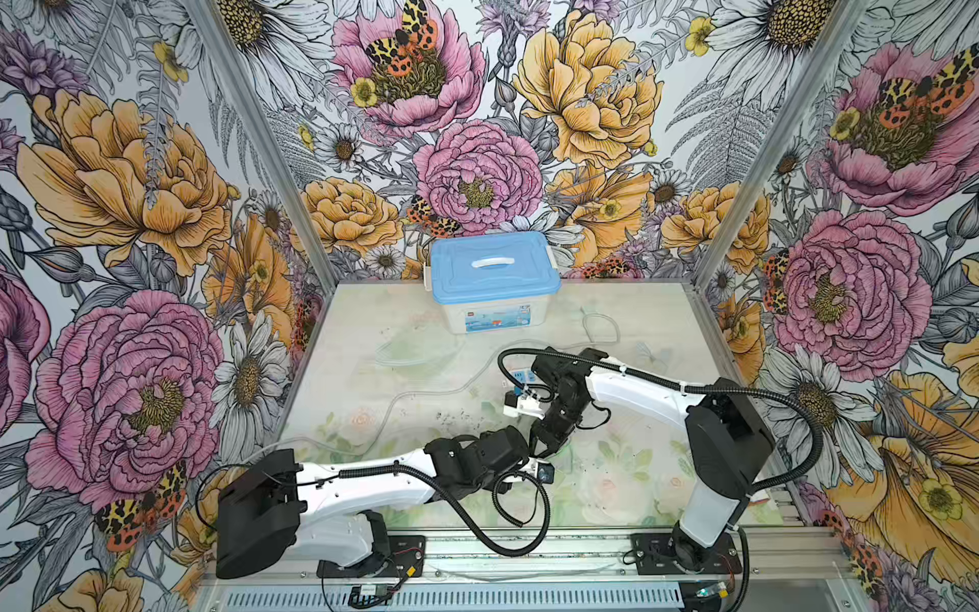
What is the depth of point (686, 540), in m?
0.659
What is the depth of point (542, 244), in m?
1.087
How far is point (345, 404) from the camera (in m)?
0.961
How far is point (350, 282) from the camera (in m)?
1.272
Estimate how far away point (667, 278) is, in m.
1.284
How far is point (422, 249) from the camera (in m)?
1.193
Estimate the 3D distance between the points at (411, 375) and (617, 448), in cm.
54.5
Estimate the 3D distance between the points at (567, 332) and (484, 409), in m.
0.341
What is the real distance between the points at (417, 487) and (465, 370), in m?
0.512
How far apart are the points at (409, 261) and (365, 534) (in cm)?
79.8
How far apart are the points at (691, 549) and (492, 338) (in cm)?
64.6
